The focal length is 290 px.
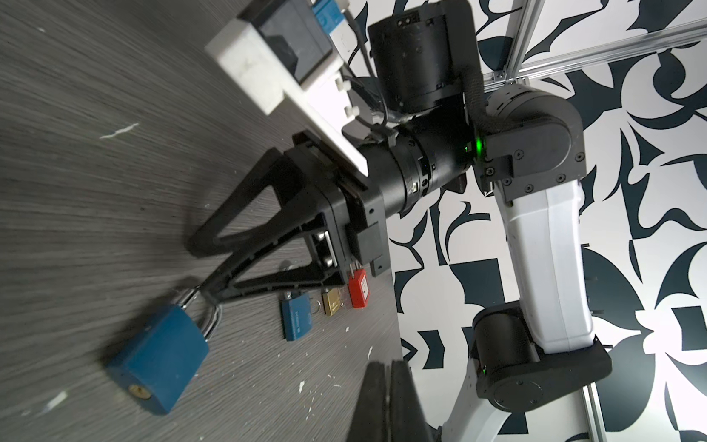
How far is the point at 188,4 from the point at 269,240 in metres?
0.19

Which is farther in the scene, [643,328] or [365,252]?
[643,328]

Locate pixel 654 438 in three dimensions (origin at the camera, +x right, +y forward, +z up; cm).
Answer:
(71.9, 61.0, -48.9)

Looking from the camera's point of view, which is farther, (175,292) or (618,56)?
(618,56)

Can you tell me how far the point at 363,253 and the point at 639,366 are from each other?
35.17 inches

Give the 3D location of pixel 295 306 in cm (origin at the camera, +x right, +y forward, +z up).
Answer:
(-5.2, 27.6, -7.5)

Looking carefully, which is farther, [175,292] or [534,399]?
[534,399]

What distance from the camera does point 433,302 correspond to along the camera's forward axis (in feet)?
2.65

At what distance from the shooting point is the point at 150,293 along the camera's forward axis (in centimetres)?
16.7

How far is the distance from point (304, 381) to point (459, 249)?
2.032 ft

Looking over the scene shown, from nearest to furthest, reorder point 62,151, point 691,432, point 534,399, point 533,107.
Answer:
point 62,151, point 533,107, point 534,399, point 691,432

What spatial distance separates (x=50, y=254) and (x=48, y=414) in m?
0.06

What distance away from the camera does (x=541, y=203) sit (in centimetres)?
20.7

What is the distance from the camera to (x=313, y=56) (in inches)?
5.34

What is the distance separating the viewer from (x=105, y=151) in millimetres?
157

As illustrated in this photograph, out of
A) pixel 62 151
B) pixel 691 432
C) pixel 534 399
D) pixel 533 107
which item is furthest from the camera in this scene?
pixel 691 432

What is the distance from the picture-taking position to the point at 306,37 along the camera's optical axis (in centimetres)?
13.1

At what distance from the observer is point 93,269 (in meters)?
0.14

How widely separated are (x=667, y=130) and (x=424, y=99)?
0.91 m

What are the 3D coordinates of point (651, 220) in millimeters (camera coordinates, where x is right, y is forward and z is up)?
(760, 646, 1)

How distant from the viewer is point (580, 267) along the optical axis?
0.23 metres

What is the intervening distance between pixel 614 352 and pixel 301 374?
31.79 inches

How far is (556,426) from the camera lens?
681 millimetres
